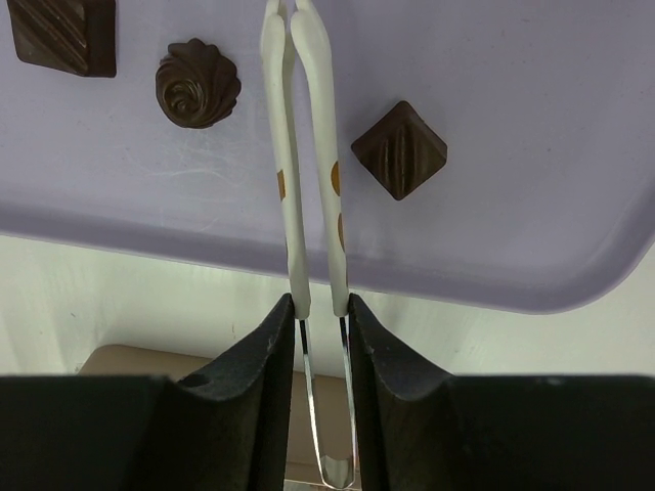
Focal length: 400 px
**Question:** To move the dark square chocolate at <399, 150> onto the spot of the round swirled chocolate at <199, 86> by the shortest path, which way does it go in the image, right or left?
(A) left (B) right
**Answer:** (A)

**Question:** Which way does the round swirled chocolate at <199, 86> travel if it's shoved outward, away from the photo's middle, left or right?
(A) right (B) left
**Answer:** (B)

